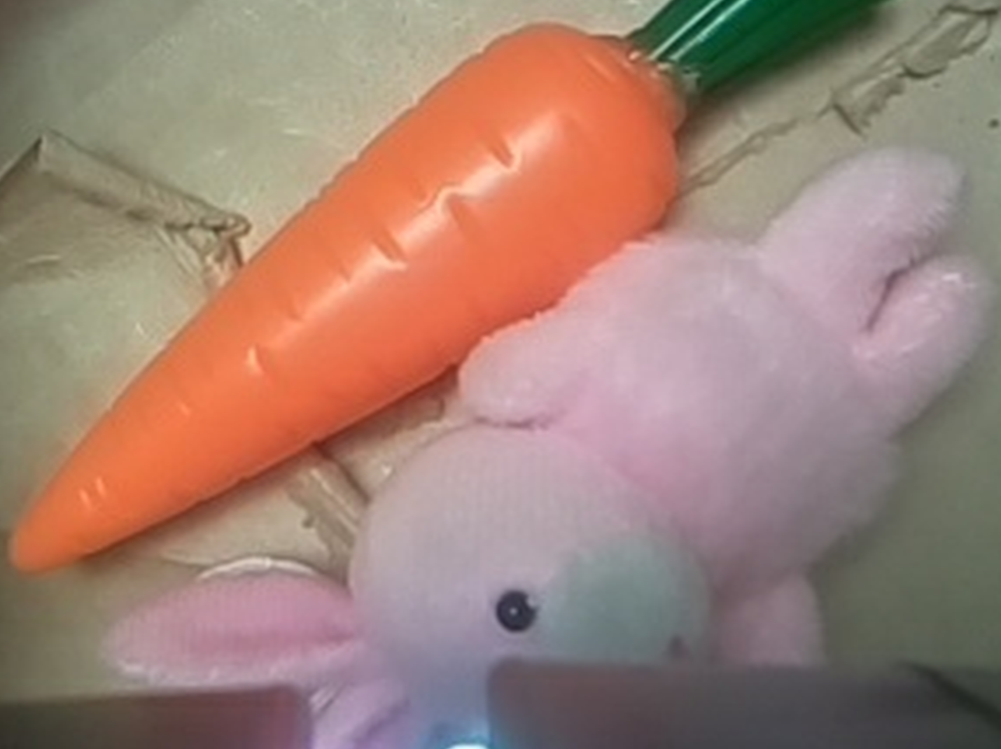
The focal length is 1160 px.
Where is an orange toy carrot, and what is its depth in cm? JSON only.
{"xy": [530, 166], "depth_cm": 14.7}
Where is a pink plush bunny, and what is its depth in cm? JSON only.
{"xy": [677, 439], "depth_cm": 13.6}
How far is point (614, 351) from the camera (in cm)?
13.9
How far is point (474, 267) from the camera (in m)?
0.15
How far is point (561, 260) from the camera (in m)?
0.15
